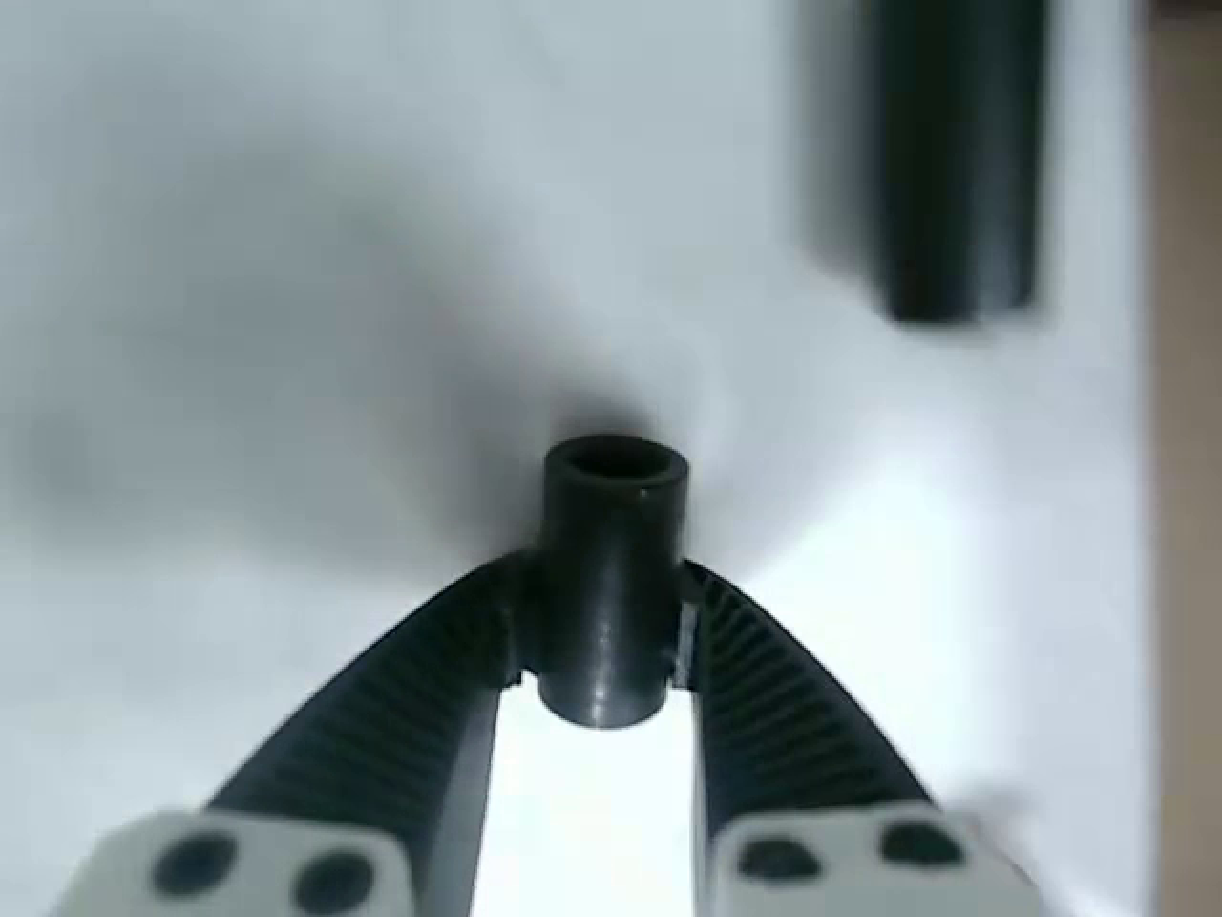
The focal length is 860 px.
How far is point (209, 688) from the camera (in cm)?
16.6
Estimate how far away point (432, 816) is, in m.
0.084
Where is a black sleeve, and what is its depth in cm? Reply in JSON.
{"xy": [611, 518], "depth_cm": 12.0}
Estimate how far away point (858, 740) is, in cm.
9.4
